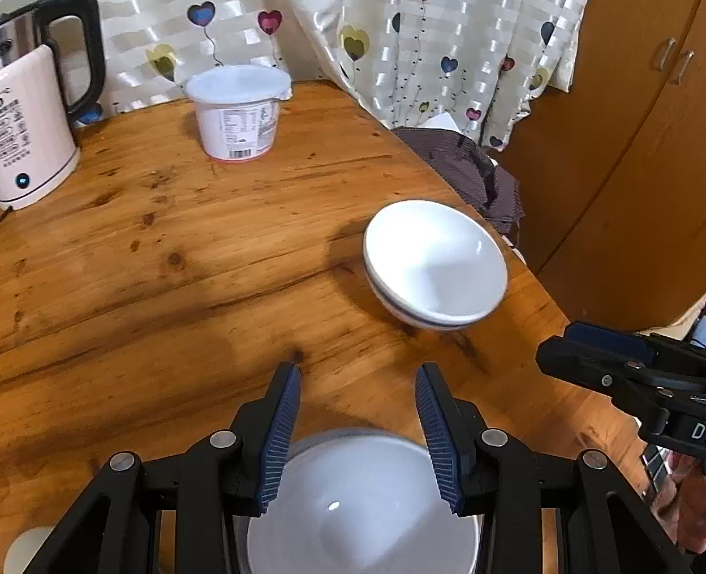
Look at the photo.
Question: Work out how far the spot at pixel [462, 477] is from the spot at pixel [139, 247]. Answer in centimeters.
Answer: approximately 31.2 centimeters

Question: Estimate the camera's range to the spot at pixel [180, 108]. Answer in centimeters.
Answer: approximately 43.4 centimeters

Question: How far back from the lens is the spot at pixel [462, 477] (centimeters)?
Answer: approximately 6.7 centimeters

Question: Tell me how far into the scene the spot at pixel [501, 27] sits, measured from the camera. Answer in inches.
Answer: approximately 23.1 inches

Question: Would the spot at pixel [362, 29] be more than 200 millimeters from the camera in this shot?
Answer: yes

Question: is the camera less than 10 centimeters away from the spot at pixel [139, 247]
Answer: no

